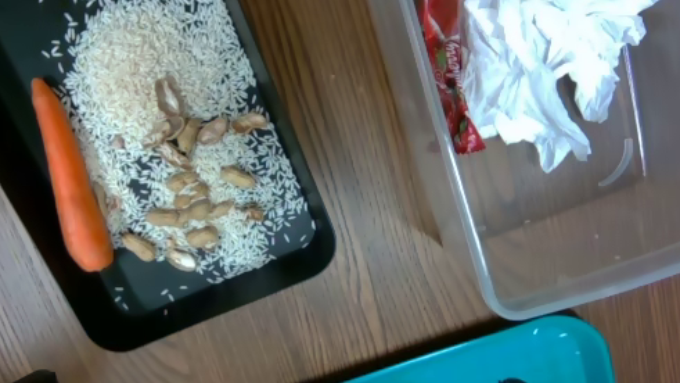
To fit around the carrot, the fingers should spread 2.3 cm.
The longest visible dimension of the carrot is 13.4 cm.
